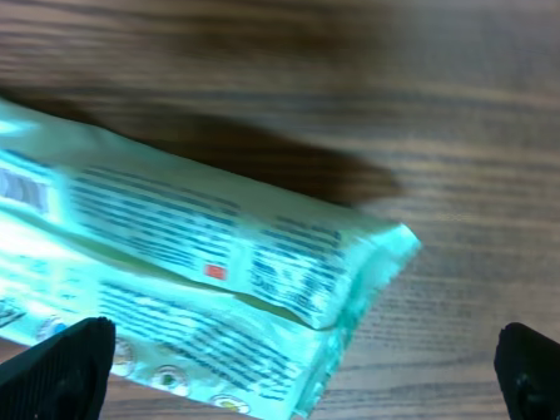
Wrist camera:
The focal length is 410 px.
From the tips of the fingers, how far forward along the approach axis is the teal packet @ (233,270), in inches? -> 0.6
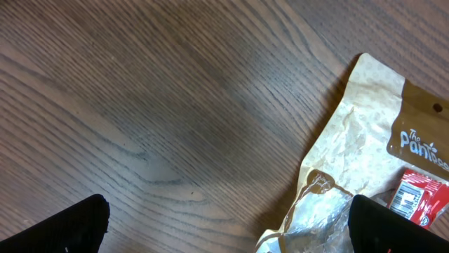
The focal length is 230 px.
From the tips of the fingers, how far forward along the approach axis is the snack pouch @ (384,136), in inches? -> 3.1
